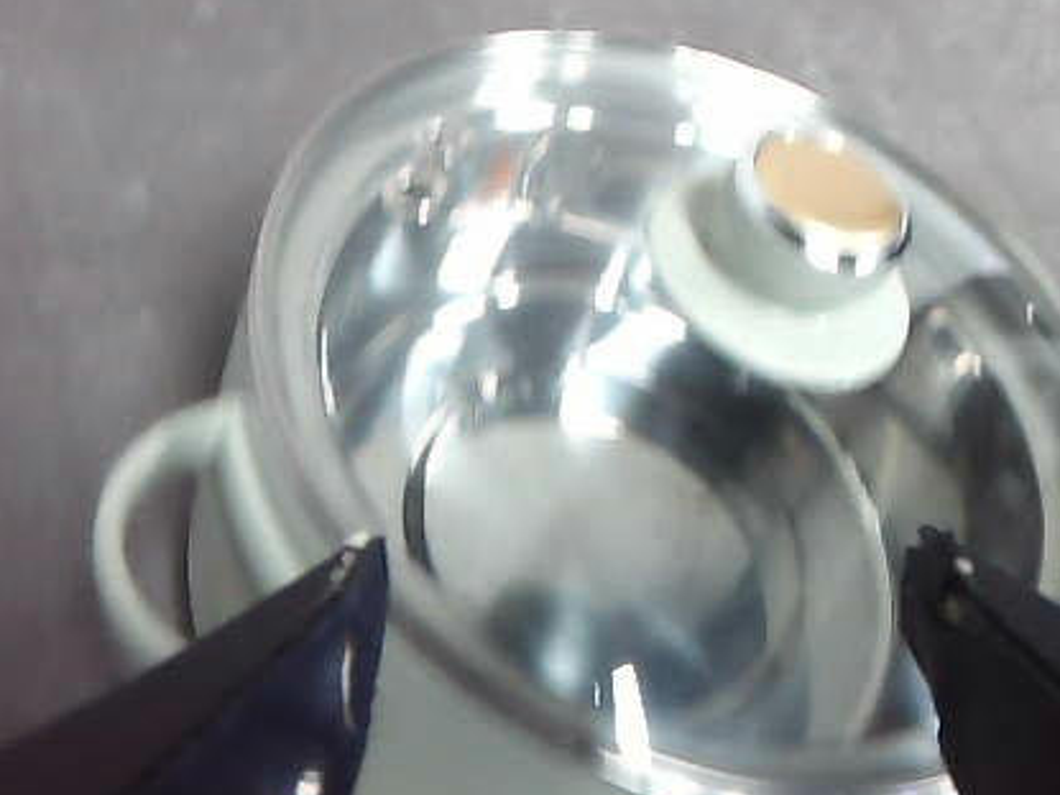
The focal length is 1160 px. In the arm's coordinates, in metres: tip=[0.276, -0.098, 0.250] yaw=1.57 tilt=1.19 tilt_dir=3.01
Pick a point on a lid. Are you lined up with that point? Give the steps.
Lid: at (583, 338)
Spot straight below the gripper: below the image
Offset right in the image ≈ 0.030 m
Offset up in the image ≈ 0.218 m
Image right, in the arm's axes = (cos(yaw), sin(yaw)) = (cos(1.57), sin(1.57)) = (0.001, 1.000)
Image up, in the arm's axes = (-sin(yaw), cos(yaw)) = (-1.000, 0.001)
Move = offset right × image right + offset up × image up = 0.030 × (0.001, 1.000) + 0.218 × (-1.000, 0.001) = (-0.218, 0.030) m
Target = tip + move = (0.276, -0.098) + (-0.218, 0.030) = (0.058, -0.068) m
Distance to move = √((-0.218)² + 0.030²) = 0.220 m
Lined up (within 0.02 m)? 0.220 ≥ 0.02, so no
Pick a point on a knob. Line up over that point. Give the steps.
Knob: at (798, 246)
Spot straight below the gripper: below the image
Offset right in the image ≈ 0.048 m
Offset up in the image ≈ 0.124 m
Image right, in the arm's axes = (cos(yaw), sin(yaw)) = (cos(1.57), sin(1.57)) = (0.001, 1.000)
Image up, in the arm's axes = (-sin(yaw), cos(yaw)) = (-1.000, 0.001)
Move = offset right × image right + offset up × image up = 0.048 × (0.001, 1.000) + 0.124 × (-1.000, 0.001) = (-0.124, 0.048) m
Target = tip + move = (0.276, -0.098) + (-0.124, 0.048) = (0.152, -0.050) m
Distance to move = √((-0.124)² + 0.048²) = 0.133 m
Lined up before the move (within 0.02 m)? 0.133 ≥ 0.02, so no
